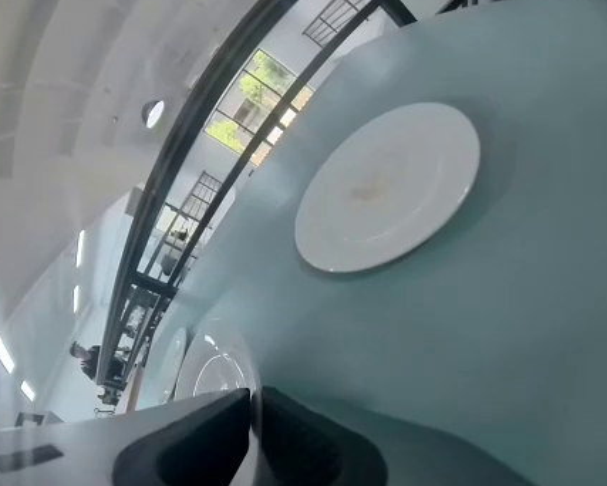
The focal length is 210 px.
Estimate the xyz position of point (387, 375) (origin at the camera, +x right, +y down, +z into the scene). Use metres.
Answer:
(0.043, 0.061, 0.090)

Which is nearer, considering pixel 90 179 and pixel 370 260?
pixel 370 260

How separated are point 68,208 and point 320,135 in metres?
4.018

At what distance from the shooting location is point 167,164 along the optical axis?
592 millimetres

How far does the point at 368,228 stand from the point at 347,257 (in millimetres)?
25

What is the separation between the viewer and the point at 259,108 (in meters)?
6.415

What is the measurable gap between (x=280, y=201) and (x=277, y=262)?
4.63 inches

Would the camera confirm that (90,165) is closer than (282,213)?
No

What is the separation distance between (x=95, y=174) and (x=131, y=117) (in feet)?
5.962

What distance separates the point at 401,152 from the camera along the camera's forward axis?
0.160 m

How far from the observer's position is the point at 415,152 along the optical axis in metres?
0.150

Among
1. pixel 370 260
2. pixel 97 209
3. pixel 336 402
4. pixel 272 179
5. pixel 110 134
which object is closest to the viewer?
pixel 336 402

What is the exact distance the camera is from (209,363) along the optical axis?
15.2 centimetres

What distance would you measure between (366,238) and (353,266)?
0.070 feet

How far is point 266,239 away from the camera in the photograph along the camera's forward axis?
0.918 ft

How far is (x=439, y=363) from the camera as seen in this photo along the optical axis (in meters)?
0.079

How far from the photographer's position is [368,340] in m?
0.108

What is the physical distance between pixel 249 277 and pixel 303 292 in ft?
0.371

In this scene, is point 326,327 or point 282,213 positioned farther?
point 282,213

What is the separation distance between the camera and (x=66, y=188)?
2275mm

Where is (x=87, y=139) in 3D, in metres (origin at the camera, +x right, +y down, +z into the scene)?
(-4.177, -2.395, 2.946)

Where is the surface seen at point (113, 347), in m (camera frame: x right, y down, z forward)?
(-1.258, 0.665, 0.967)

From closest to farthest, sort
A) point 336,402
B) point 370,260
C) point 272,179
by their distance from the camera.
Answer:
point 336,402, point 370,260, point 272,179
